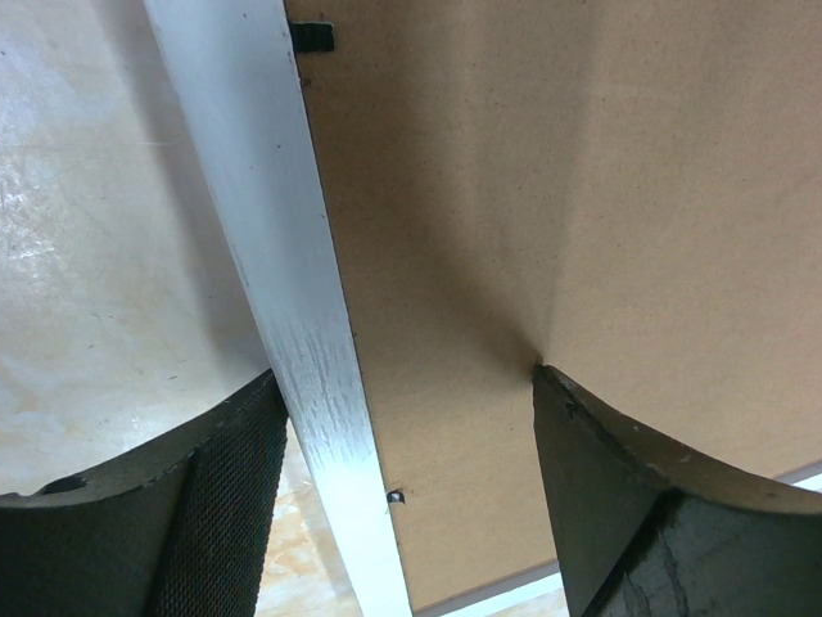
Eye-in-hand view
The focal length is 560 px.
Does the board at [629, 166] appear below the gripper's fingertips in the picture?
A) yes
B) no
B)

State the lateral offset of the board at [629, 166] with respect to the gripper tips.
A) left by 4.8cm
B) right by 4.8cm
B)

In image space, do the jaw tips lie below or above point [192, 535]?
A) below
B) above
B)

